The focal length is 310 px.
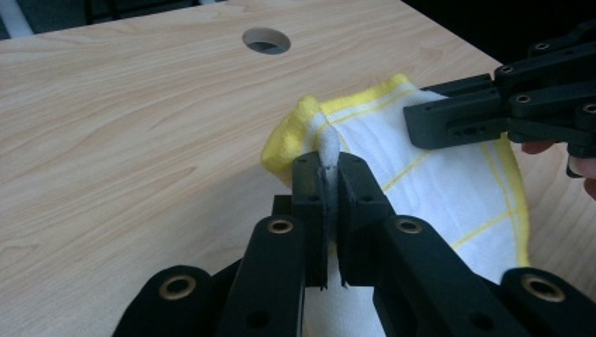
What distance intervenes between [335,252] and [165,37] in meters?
0.277

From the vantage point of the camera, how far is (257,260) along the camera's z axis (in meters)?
0.060

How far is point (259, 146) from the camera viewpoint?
22.4 centimetres

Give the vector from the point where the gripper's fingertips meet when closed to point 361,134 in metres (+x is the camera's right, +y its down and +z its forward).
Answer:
(0.016, -0.021, 0.014)

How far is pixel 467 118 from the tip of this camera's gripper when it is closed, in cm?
6.7

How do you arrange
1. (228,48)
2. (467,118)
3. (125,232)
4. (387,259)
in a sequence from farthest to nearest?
(228,48) → (125,232) → (467,118) → (387,259)

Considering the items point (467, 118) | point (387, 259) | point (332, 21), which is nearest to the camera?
point (387, 259)

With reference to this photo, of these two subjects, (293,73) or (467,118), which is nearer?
(467,118)

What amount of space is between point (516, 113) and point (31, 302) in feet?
0.760

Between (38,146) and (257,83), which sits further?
(257,83)

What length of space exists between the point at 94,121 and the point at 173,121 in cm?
5.2

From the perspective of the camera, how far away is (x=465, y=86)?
0.143 m

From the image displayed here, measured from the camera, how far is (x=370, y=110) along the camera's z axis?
13.7 cm

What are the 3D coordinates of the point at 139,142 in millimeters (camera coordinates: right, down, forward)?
(-107, -17, 207)

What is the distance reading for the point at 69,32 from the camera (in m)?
0.261

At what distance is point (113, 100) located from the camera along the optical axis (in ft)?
0.737

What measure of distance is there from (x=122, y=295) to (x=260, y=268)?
0.426ft

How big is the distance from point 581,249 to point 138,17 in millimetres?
423

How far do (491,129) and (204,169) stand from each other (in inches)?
6.43

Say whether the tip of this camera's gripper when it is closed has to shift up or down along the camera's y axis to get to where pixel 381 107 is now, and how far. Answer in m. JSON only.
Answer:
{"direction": "up", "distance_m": 0.035}

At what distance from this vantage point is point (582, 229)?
235 millimetres

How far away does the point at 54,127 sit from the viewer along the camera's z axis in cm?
20.2

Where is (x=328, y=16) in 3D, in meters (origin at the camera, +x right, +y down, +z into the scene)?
(0.038, -0.184, 0.367)

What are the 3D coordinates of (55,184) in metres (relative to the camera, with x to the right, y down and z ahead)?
(-0.142, 0.010, 0.178)

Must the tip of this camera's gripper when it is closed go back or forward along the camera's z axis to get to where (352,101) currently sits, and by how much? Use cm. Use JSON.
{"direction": "forward", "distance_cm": 2.5}

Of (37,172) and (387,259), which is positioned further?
(37,172)

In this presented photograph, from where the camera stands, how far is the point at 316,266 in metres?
0.078
